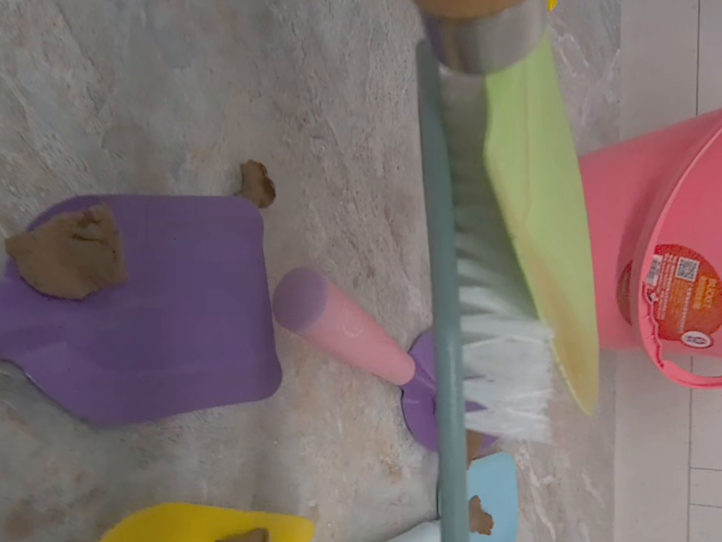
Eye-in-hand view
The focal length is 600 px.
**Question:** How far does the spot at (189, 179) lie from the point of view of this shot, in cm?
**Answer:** Approximately 26.0 cm.

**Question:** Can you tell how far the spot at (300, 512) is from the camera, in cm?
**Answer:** Approximately 27.4 cm.

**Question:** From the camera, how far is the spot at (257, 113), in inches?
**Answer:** Approximately 11.4 in.

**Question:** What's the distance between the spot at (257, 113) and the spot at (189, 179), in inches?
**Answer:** Approximately 1.9 in.

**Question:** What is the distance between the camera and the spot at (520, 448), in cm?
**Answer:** Approximately 43.4 cm.

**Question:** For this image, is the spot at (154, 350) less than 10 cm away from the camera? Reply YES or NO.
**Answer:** NO.

